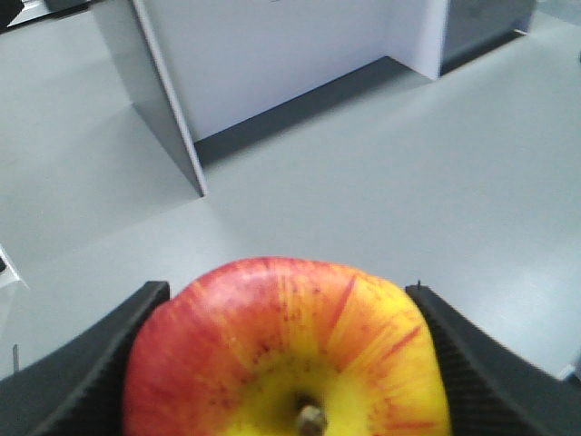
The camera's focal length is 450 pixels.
Estimate depth: pixel column 207, row 162.

1.79 m

Which lies at a shorter distance from the camera: pixel column 45, row 103 or pixel column 392, row 302?

Pixel column 392, row 302

What is the Euclidean distance between pixel column 270, row 322 and pixel column 396, row 407?

0.03 m

Need depth of pixel column 396, row 407 from the camera.

0.09 m

how far apart pixel column 392, row 302 and pixel column 45, row 103

2.52 m

How far is pixel column 546, row 252 from where the picture was taken?

1.34 m

What's the as-the-crow-flies distance from pixel column 546, row 252 to pixel column 207, row 162?

1.22 m

If I'm looking through this camera, how far away is pixel column 270, row 322?

0.09 m

